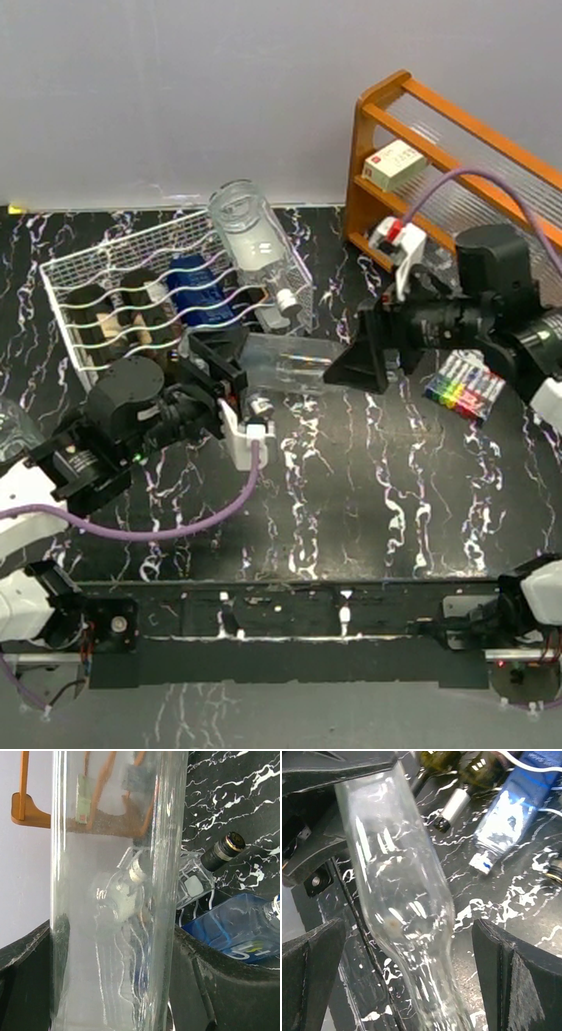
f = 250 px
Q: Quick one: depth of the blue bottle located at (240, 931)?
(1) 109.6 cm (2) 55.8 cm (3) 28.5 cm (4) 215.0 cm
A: (3) 28.5 cm
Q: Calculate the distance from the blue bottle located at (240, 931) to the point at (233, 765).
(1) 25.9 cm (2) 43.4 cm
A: (1) 25.9 cm
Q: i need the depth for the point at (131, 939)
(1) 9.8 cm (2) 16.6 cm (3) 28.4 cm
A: (1) 9.8 cm
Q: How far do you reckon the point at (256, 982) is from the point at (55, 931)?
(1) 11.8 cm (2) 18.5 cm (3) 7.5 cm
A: (3) 7.5 cm
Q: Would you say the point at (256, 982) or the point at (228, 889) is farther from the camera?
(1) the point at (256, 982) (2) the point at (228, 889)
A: (2) the point at (228, 889)
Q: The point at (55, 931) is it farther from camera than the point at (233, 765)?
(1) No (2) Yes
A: (1) No
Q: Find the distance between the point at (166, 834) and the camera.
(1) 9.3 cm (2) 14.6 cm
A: (1) 9.3 cm
